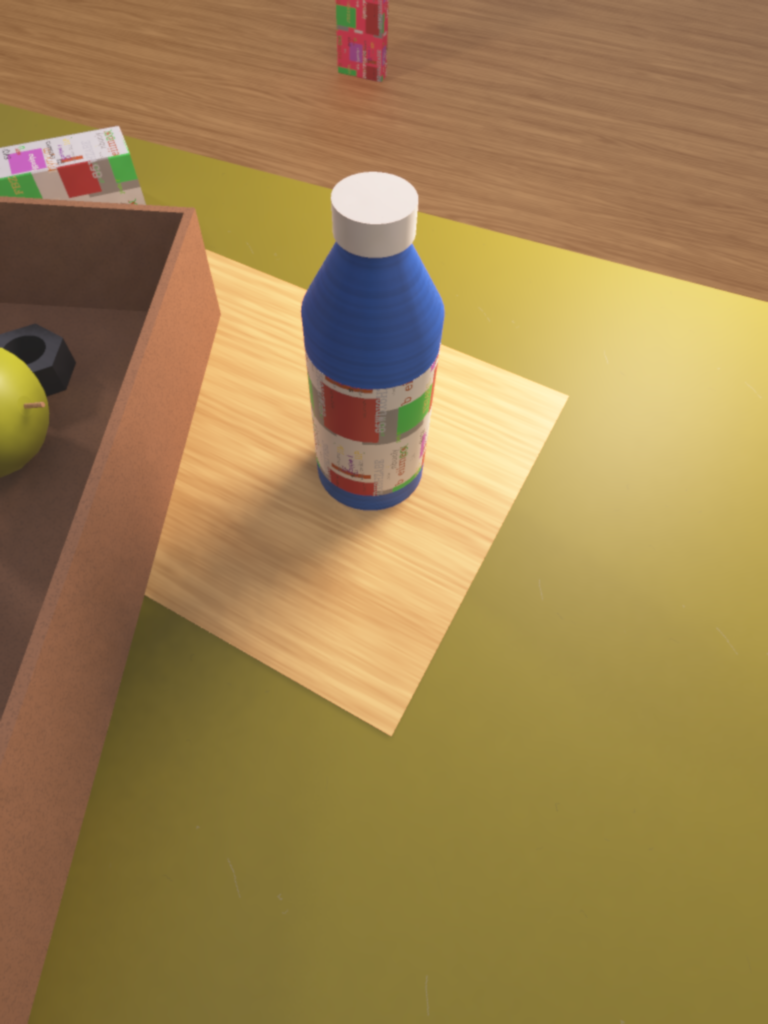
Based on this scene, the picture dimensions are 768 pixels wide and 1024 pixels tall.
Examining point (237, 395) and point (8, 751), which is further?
point (237, 395)

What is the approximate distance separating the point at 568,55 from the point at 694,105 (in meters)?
0.549

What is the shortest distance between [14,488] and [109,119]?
2.395m

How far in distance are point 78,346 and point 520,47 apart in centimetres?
287.4

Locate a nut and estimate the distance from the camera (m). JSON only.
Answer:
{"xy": [50, 364], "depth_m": 0.355}

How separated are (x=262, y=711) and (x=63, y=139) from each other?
1.347ft

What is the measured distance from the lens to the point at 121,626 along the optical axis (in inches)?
11.20

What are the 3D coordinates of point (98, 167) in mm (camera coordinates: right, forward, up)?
(-193, 425, 232)

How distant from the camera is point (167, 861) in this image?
252mm

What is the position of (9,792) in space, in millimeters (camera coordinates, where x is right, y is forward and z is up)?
(-121, 204, -91)

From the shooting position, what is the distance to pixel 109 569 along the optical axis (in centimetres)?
26.8

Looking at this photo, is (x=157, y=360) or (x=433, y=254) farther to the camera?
(x=433, y=254)

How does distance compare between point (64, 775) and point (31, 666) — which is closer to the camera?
point (31, 666)

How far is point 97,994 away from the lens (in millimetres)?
229

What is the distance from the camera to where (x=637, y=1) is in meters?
2.793

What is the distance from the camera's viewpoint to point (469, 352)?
403 mm

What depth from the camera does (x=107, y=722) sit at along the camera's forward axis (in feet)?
0.905

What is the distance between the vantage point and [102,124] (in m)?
2.156
